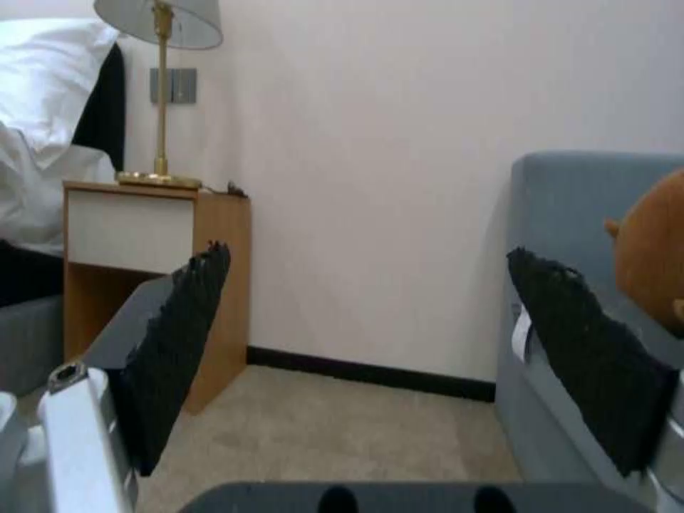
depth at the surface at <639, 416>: 7.5 cm
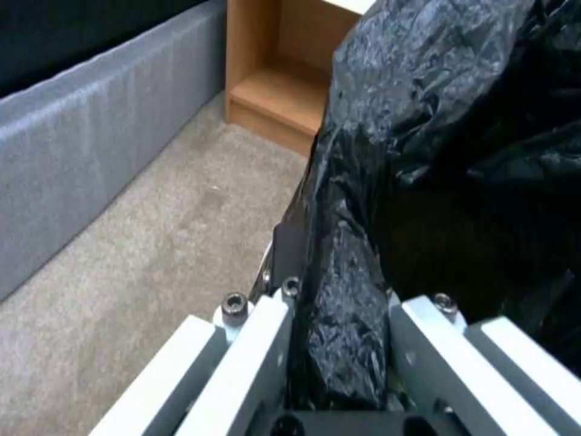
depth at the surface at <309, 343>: 8.6 cm
